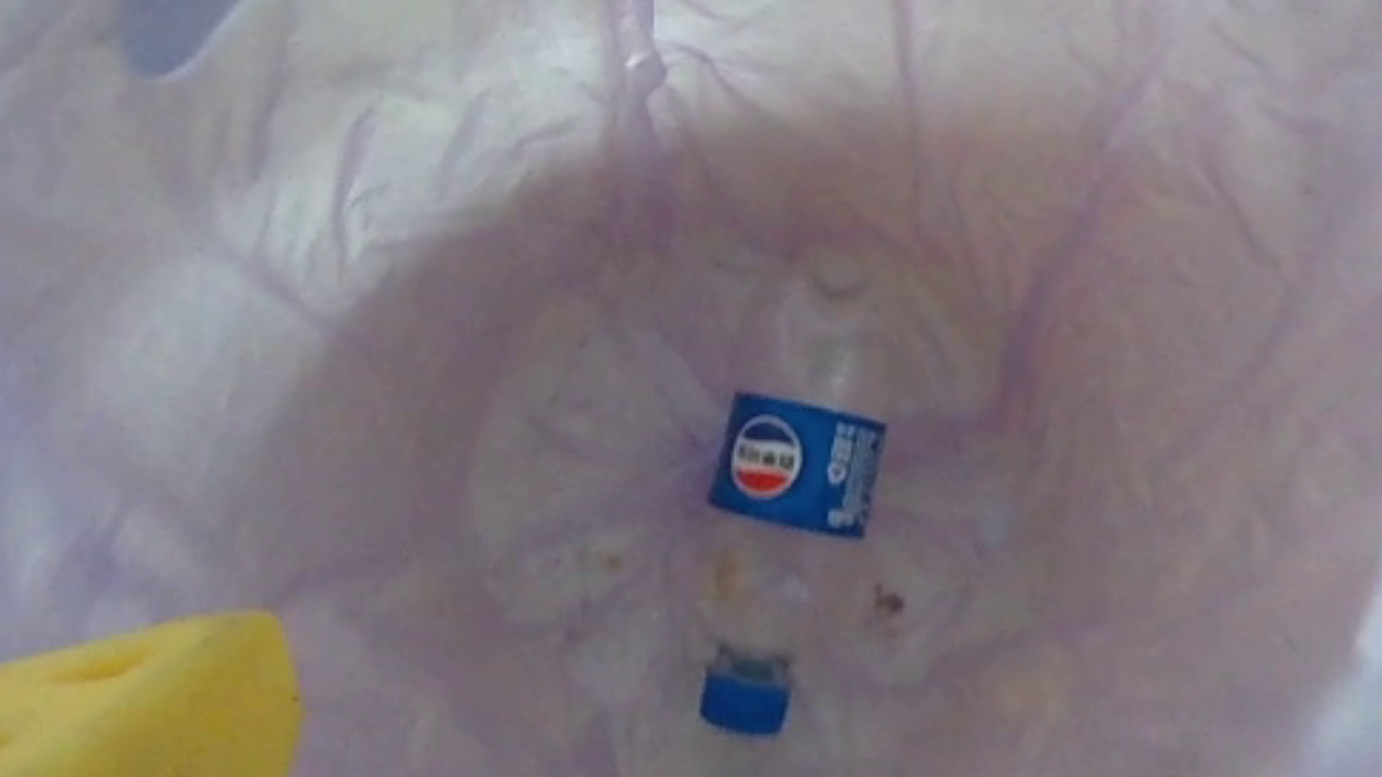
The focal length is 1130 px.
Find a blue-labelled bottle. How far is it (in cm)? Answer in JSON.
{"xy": [815, 349], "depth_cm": 43.1}
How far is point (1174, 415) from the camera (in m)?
0.31
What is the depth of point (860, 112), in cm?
36.4
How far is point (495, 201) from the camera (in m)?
0.34
